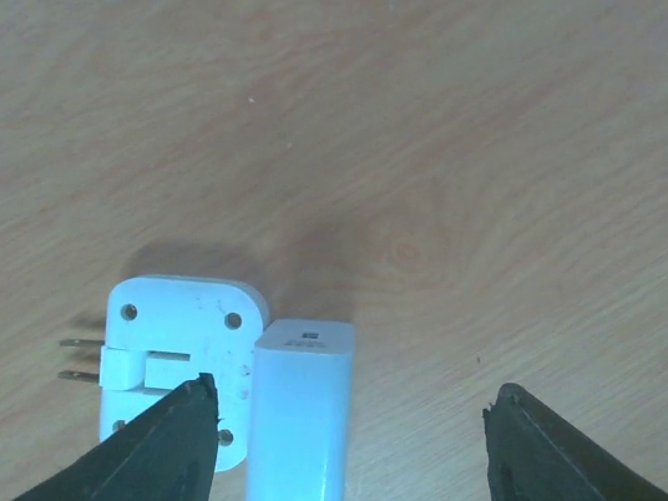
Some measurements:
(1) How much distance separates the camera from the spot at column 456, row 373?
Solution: Approximately 18.0 centimetres
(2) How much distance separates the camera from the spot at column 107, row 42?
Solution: Approximately 18.4 centimetres
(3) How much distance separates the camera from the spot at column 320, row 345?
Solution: Approximately 14.2 centimetres
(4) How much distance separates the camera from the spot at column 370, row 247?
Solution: Approximately 18.1 centimetres
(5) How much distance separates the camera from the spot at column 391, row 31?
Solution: Approximately 17.9 centimetres
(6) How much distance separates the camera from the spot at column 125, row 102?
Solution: Approximately 18.4 centimetres
